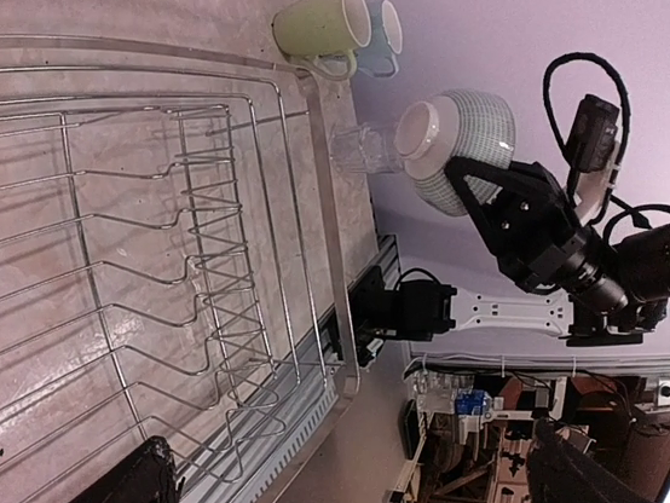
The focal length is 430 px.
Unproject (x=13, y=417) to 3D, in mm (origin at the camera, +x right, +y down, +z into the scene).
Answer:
(-207, 107, 206)

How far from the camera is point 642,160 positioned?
572mm

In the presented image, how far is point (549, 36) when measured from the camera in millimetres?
571

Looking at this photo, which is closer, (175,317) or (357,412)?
(175,317)

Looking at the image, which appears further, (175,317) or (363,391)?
(363,391)

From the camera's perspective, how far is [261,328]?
444 millimetres

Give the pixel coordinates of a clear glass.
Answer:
(362,149)

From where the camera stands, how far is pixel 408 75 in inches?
27.33

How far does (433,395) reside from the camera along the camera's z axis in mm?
967

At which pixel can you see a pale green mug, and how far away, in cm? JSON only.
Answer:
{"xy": [319, 21], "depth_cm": 43.9}

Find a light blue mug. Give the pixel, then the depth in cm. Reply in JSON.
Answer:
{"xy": [382, 33], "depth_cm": 51.0}

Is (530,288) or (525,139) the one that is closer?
(530,288)

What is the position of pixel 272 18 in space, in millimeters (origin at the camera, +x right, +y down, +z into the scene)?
(-78, -287, 472)

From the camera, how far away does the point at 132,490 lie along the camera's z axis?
72 millimetres

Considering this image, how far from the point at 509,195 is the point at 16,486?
405 mm

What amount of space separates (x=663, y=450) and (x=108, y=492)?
16.353 ft

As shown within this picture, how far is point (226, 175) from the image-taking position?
1.345 feet

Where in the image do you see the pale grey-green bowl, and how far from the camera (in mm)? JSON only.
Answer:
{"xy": [462, 142], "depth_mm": 294}

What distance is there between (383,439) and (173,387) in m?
0.559

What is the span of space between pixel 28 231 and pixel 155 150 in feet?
0.431

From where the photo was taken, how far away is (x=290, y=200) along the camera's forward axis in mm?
515
